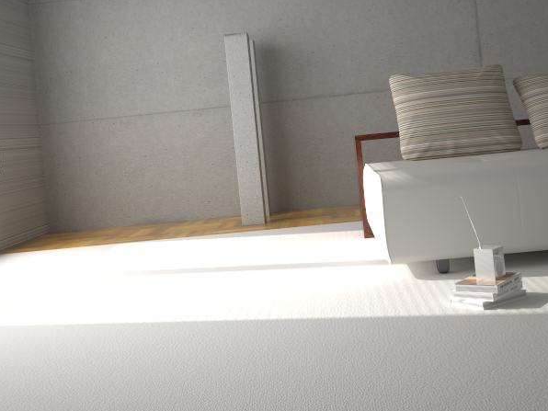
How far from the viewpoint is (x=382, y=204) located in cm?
406

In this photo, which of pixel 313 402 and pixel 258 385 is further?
pixel 258 385

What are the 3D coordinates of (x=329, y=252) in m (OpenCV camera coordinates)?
(0.35, 0.29, 5.23)

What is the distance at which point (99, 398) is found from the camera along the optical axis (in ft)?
8.91

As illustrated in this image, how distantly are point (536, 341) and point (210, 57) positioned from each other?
5.74m

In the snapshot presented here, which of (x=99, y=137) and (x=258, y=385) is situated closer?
(x=258, y=385)

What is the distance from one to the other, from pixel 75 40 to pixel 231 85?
199cm

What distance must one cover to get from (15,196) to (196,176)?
1725 millimetres

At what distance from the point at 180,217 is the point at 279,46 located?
1969 mm

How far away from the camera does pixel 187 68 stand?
316 inches

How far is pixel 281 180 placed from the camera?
8082 millimetres

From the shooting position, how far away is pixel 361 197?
223 inches

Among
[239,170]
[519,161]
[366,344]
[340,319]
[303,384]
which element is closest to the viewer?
[303,384]

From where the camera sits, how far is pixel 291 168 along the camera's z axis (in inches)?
318

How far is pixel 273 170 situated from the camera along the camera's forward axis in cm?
808

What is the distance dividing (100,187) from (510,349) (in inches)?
238

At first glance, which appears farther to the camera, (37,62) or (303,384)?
(37,62)

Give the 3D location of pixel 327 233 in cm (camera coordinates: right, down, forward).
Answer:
(40, 20, 616)

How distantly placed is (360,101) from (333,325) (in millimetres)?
4900

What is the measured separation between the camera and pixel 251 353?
10.0ft

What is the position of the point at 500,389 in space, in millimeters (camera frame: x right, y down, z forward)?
(654, 526, 2398)

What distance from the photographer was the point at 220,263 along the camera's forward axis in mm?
5234

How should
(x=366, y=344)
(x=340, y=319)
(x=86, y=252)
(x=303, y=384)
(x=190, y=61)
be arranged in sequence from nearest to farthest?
(x=303, y=384)
(x=366, y=344)
(x=340, y=319)
(x=86, y=252)
(x=190, y=61)
